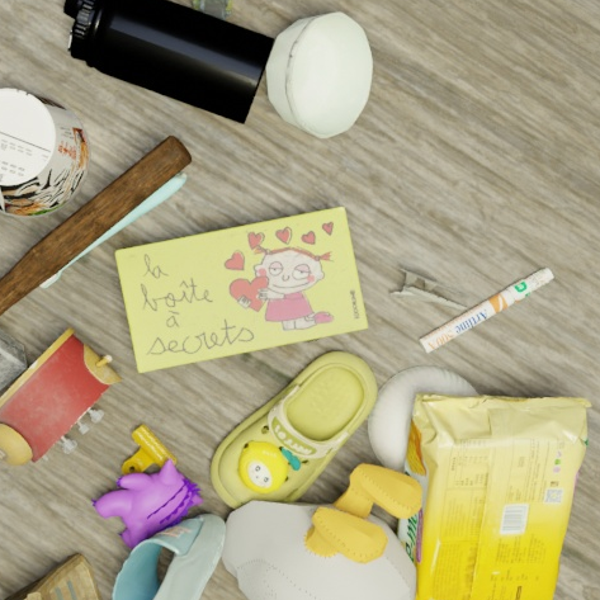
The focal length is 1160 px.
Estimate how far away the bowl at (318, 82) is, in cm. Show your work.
Edges: (319, 14), (318, 138)
True span ≈ 11.9 cm
Apparent span = √((319 - 318)² + (138 - 14)²) = 124 px
Depth = focal length · true span / apparent span = 1160 · 11.9 / 124 = 111.3 cm
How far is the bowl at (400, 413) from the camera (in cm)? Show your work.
Edges: (463, 377), (379, 462)
True span ≈ 11.4 cm
Apparent span = √((463 - 379)² + (462 - 377)²) = 120 px
Depth = focal length · true span / apparent span = 1160 · 11.4 / 120 = 110.2 cm
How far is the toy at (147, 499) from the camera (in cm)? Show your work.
Edges: (127, 547), (197, 485)
True span ≈ 8.8 cm
Apparent span = √((197 - 127)² + (547 - 485)²) = 94 px
Depth = focal length · true span / apparent span = 1160 · 8.8 / 94 = 108.6 cm
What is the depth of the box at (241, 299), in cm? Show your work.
Edges: (124, 312), (356, 267)
True span ≈ 22.4 cm
Apparent span = √((356 - 124)² + (312 - 267)²) = 236 px
Depth = focal length · true span / apparent span = 1160 · 22.4 / 236 = 110.1 cm
